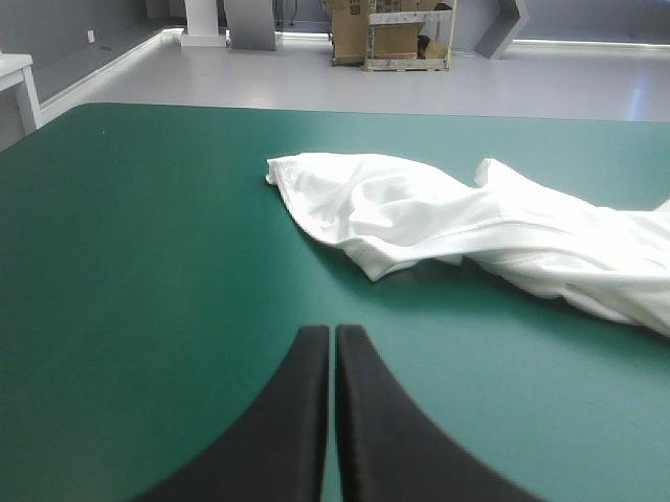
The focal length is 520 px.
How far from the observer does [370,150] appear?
22.33 inches

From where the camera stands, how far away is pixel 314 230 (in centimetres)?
39.2

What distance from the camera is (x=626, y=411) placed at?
25.5 centimetres

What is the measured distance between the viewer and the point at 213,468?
0.065 meters

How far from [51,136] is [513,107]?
348.2 cm

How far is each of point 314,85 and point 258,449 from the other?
4.113m

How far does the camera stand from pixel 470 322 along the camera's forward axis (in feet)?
1.015

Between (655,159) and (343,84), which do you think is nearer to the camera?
(655,159)

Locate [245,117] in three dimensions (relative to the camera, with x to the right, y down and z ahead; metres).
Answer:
(-0.109, -0.137, 0.656)

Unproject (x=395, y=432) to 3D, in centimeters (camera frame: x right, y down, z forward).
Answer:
(0.9, 3.0, 7.4)

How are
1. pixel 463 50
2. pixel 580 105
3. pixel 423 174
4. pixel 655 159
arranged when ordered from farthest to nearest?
1. pixel 463 50
2. pixel 580 105
3. pixel 655 159
4. pixel 423 174

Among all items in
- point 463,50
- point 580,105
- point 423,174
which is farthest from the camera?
point 463,50

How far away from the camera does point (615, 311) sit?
31.5 cm

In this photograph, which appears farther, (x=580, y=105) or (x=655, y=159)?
(x=580, y=105)

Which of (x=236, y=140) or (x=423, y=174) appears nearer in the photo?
(x=423, y=174)

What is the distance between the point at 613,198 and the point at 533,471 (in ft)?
1.093

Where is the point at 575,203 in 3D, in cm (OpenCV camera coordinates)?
(18.5, -1.7, 39.6)

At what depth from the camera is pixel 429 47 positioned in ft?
15.766

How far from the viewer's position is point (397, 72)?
4514mm

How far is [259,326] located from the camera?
298 millimetres

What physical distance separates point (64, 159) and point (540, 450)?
478 millimetres

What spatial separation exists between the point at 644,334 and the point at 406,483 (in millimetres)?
303

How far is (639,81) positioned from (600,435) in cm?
508.7
